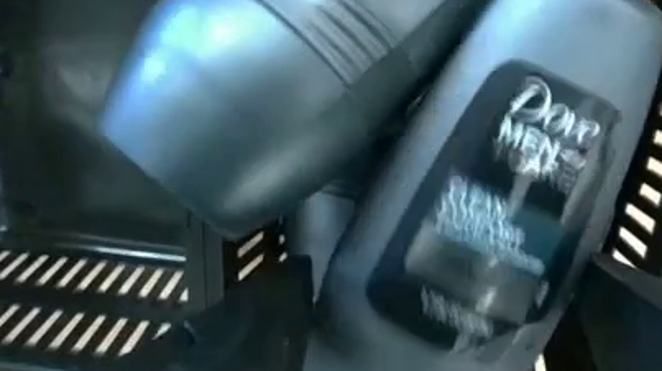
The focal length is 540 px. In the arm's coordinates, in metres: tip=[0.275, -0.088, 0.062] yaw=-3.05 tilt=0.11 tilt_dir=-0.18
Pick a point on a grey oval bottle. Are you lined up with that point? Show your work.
Grey oval bottle: at (467, 229)
Where the gripper would land: (456, 285)
Offset right in the image ≈ 0.001 m
Offset up in the image ≈ 0.020 m
Image right, in the arm's axes = (cos(yaw), sin(yaw)) = (cos(-3.05), sin(-3.05)) = (-0.996, -0.091)
Image up, in the arm's axes = (-sin(yaw), cos(yaw)) = (0.091, -0.996)
Move = offset right × image right + offset up × image up = 0.001 × (-0.996, -0.091) + 0.020 × (0.091, -0.996) = (0.001, -0.020) m
New position = tip + move = (0.275, -0.088) + (0.001, -0.020) = (0.276, -0.108) m
Length of the move = √(0.001² + (-0.020)²) = 0.02002 m
Lined up (within 0.02 m)? 0.02002 ≥ 0.02, so no
